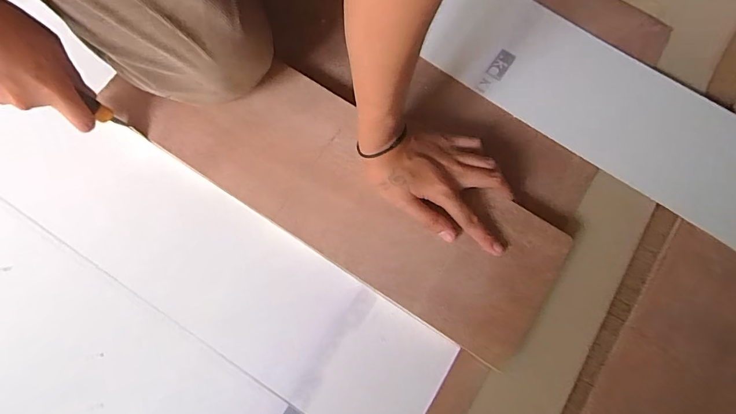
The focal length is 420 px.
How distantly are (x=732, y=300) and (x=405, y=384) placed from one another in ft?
1.044

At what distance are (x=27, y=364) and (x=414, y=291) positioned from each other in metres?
0.422

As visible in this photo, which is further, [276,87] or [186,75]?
[276,87]

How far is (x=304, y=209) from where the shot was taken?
40.3 centimetres

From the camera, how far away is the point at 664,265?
0.413 metres

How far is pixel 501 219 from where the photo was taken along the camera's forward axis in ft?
1.333

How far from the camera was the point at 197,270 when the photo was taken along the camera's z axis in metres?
0.410

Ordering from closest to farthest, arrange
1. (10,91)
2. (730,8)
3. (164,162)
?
(10,91), (164,162), (730,8)

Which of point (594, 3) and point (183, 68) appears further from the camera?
point (594, 3)

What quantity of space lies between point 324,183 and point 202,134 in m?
0.135

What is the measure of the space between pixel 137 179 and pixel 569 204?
440 millimetres

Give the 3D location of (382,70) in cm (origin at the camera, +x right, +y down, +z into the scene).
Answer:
(1.0, -9.6, 29.2)

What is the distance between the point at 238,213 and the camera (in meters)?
0.430

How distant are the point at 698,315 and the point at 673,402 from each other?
0.086 m

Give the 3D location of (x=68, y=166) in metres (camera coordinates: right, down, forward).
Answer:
(-0.306, -0.042, 0.425)

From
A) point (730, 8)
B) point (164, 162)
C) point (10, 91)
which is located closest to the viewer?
point (10, 91)

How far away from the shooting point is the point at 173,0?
320 millimetres

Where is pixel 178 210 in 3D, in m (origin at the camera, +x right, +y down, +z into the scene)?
(-0.192, 0.004, 0.420)

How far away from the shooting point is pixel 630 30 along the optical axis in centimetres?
48.6

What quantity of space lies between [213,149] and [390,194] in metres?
0.185

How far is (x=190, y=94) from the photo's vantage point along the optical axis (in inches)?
15.01

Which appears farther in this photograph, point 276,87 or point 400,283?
point 276,87

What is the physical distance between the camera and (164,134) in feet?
1.382
